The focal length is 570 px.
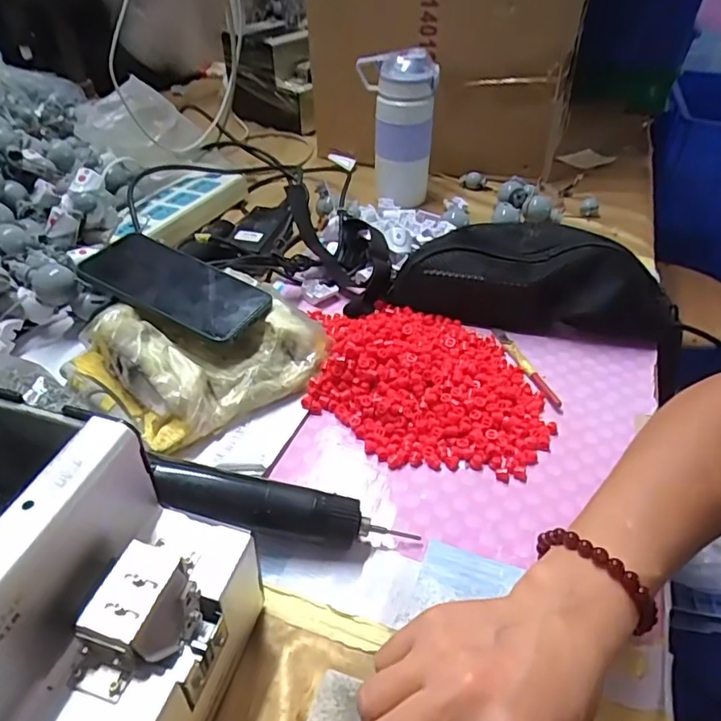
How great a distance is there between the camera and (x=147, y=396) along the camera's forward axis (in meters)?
0.443

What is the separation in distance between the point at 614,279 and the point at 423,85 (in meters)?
0.443

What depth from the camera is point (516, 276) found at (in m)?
0.566

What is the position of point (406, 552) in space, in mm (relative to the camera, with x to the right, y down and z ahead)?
(31, 130, 384)

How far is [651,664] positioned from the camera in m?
0.328

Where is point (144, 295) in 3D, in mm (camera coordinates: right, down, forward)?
(-191, -58, 504)

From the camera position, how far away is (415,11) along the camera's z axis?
40.82 inches

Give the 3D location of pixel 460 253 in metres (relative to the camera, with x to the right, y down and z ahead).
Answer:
(0.104, -0.110, 0.586)

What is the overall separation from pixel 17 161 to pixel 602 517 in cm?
74.2

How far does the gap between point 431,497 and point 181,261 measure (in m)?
0.330

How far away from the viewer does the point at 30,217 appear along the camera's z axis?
67.4cm

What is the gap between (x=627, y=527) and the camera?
0.935ft

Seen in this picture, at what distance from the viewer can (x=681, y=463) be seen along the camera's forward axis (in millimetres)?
310

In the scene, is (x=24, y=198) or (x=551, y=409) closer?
(x=551, y=409)

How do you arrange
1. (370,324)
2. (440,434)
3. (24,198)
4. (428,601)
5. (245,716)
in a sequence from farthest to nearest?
1. (24,198)
2. (370,324)
3. (440,434)
4. (428,601)
5. (245,716)

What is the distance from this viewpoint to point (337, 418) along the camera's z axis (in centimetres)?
47.9

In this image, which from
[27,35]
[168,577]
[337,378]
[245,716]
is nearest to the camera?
[168,577]

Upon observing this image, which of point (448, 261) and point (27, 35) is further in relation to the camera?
point (27, 35)

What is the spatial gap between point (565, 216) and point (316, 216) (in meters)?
0.356

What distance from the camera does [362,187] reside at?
0.967m

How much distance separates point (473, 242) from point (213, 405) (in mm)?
322

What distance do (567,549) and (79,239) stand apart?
659 mm
